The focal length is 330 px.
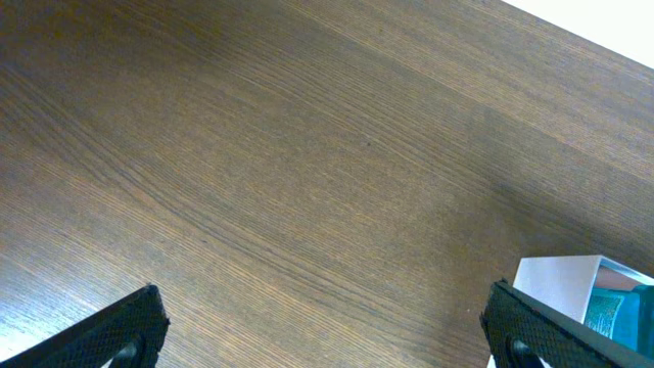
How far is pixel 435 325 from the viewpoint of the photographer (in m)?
0.313

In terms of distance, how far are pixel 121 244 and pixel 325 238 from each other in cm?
19.6

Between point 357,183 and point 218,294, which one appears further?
point 357,183

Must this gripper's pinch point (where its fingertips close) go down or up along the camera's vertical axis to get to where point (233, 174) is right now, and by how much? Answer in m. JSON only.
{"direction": "up", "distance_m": 0.045}

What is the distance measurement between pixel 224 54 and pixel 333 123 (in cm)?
14.7

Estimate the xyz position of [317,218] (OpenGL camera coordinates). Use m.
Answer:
(-0.011, -0.033, -0.332)

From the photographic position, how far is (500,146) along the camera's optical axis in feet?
1.191

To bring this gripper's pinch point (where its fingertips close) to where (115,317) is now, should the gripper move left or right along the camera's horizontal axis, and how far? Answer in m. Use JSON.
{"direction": "left", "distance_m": 0.047}

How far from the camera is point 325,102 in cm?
36.4

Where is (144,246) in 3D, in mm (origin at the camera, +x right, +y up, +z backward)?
(-176, -59, -316)

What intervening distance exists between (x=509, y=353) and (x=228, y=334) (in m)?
0.274

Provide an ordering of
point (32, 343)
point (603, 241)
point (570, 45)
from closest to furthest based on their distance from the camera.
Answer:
1. point (32, 343)
2. point (603, 241)
3. point (570, 45)

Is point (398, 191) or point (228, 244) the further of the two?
point (398, 191)

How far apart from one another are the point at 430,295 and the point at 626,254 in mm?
215

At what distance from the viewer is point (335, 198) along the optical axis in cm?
33.8

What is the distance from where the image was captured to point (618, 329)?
0.214 meters

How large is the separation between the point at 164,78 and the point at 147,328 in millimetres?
341

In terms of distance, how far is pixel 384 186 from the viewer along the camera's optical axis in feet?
1.129

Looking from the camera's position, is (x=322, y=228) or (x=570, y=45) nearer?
(x=322, y=228)

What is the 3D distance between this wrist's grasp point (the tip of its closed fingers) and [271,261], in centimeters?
23.4

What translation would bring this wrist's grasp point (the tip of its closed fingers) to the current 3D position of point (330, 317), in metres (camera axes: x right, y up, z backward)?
(0.003, -0.090, -0.215)

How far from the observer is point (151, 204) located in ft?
1.069

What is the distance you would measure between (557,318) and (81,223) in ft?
1.246

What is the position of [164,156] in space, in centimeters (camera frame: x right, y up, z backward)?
(-16.9, 2.9, -33.8)

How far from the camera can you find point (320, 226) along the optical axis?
1.083 ft

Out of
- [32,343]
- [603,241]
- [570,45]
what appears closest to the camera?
[32,343]

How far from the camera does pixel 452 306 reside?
0.318 m
